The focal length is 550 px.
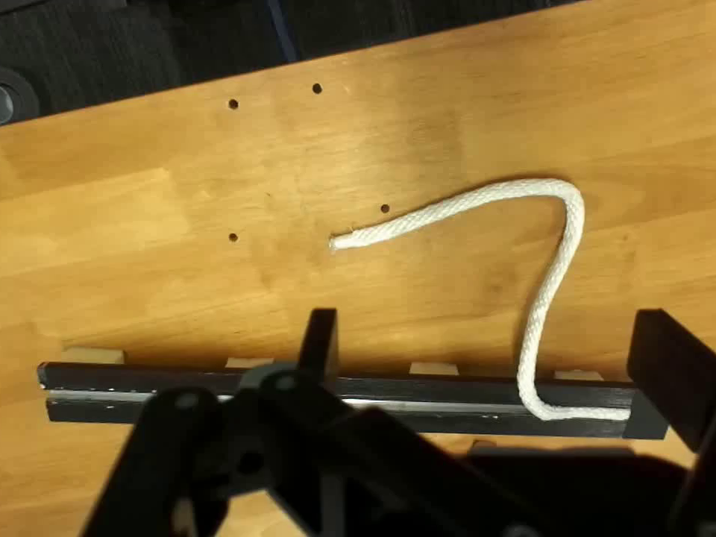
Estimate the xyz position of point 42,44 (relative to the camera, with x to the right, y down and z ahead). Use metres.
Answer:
(-0.710, -0.507, 1.278)

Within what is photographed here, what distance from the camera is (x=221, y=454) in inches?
4.36

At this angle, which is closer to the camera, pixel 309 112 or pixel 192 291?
pixel 309 112

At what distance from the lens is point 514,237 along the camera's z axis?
56.2 cm

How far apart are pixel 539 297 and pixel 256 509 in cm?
45.4

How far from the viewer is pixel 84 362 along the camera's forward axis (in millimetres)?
615

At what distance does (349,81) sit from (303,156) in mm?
83

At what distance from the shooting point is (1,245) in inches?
23.06

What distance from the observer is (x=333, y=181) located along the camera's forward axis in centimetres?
54.7

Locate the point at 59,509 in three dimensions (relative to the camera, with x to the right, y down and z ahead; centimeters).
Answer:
(-38.7, 31.3, 73.0)

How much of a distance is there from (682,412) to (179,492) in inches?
4.58

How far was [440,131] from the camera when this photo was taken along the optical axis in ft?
1.72

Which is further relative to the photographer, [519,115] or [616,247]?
[616,247]

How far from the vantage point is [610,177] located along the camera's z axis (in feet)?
1.76

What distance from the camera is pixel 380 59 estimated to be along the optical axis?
1.647 feet

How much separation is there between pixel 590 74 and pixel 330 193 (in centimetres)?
27.1

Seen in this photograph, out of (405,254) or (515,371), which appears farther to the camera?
(515,371)

